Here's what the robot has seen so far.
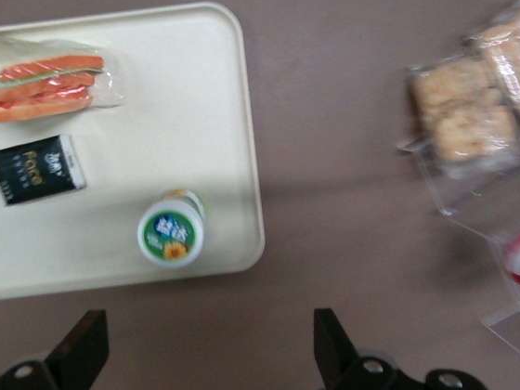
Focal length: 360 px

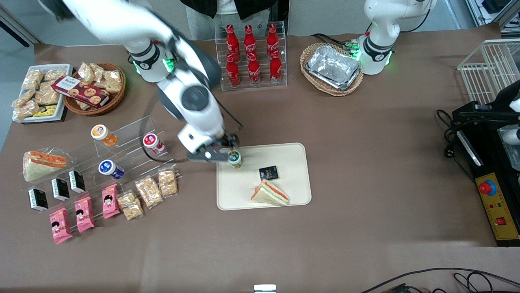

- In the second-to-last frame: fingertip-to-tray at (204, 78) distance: 10.2 inches
